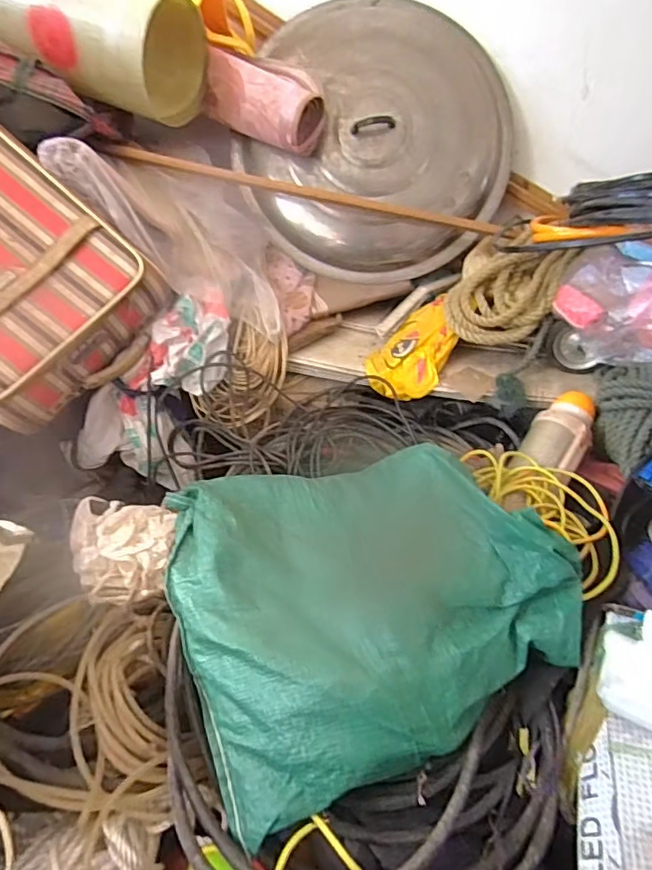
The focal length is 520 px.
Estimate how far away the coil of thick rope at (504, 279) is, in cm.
121.9
